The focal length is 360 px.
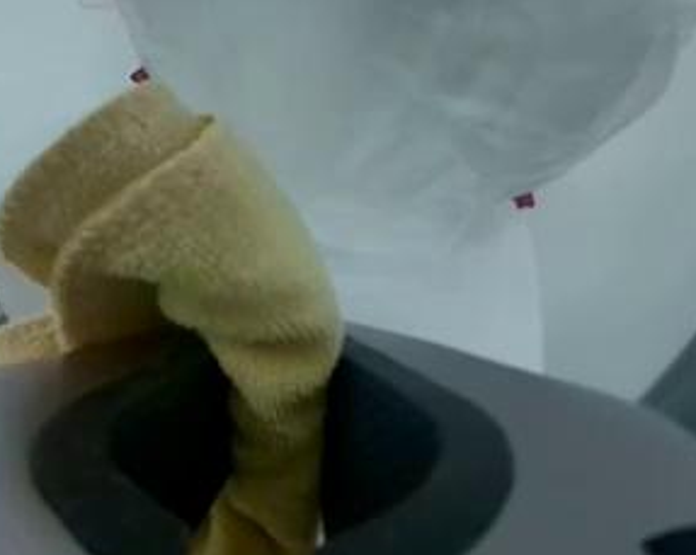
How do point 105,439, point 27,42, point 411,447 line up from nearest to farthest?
point 105,439 < point 411,447 < point 27,42

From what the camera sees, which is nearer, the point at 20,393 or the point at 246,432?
the point at 20,393

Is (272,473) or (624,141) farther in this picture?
(624,141)

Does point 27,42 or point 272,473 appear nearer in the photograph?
point 272,473

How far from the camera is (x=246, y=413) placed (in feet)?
0.32

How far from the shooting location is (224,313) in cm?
8.2

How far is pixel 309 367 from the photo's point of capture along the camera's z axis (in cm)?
9.3

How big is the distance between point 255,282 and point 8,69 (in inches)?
33.15

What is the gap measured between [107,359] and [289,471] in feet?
0.20

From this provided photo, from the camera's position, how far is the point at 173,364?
0.08 m

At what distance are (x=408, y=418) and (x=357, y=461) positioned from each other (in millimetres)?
31

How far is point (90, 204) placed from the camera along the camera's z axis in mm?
70

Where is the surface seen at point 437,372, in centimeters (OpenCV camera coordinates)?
(2.0, 2.1, 8.8)

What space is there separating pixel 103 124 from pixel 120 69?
0.45 meters

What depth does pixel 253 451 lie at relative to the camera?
0.10m

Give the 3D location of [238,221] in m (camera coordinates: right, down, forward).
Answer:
(-0.023, -0.011, 0.077)

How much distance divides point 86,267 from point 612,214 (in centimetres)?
38.3

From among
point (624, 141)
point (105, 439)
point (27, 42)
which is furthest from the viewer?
point (27, 42)

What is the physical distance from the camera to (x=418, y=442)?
0.256 ft

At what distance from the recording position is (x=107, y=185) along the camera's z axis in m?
0.07

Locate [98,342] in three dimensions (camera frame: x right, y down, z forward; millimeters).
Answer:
(-62, 21, 87)

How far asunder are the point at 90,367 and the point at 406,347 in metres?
0.07

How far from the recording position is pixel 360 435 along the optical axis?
98 millimetres
